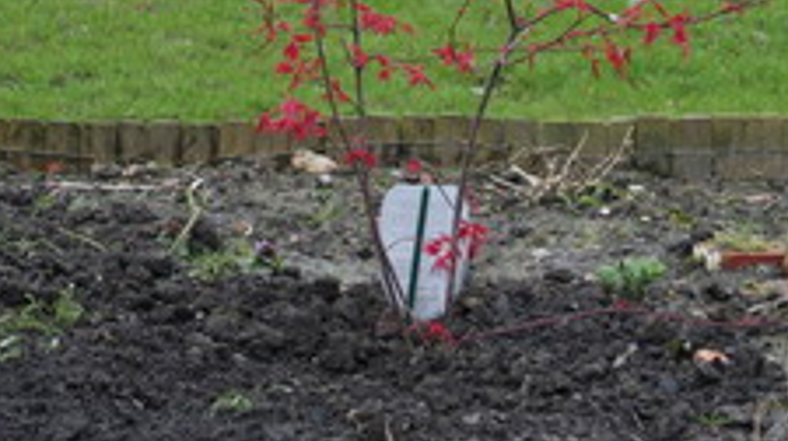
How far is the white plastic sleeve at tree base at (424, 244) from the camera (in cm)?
405.9
